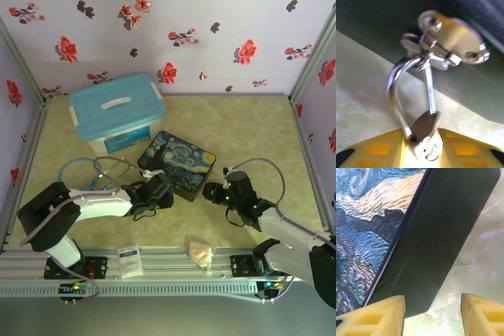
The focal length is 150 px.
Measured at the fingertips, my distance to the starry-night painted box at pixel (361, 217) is 7.9 cm.
